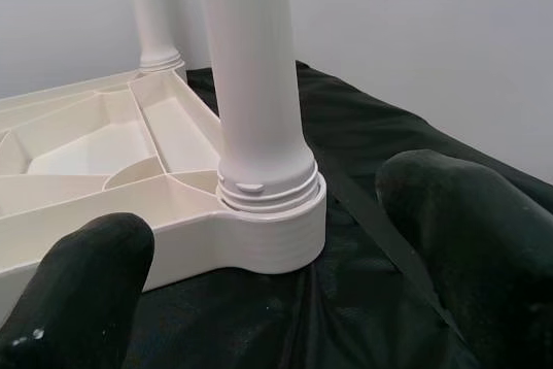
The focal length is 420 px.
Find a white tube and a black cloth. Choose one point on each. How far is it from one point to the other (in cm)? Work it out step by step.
White tube: pixel (268, 169), depth ≈ 18.1 cm
Black cloth: pixel (227, 339), depth ≈ 17.2 cm
Difference in the image plane ≈ 7.3 cm
Depth difference = 18.1 - 17.2 = 0.9 cm
Distance = √(difference in the image plane² + depth difference²) = √(7.3² + 0.9²) = 7.4 cm
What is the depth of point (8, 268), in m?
0.17
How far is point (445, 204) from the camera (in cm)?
7.7
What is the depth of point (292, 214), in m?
0.18
